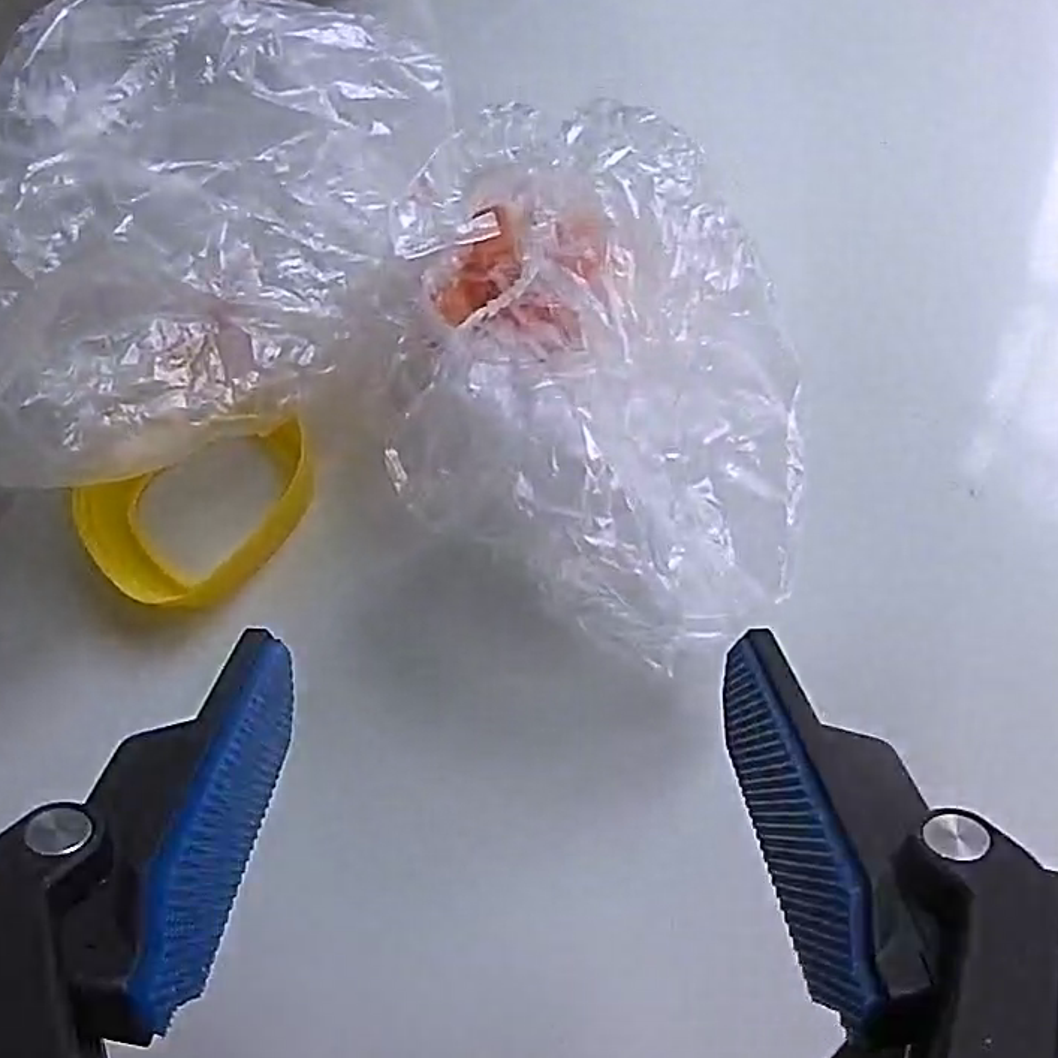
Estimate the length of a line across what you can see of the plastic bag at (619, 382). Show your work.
Actual size ≈ 8.7 cm
Edges: (398, 373), (797, 390)
Apparent size = sqrt((797 - 398)^2 + (390 - 373)^2) = 399 px
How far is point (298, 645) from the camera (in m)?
0.235
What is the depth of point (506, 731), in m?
0.211
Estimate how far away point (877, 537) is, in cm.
20.9
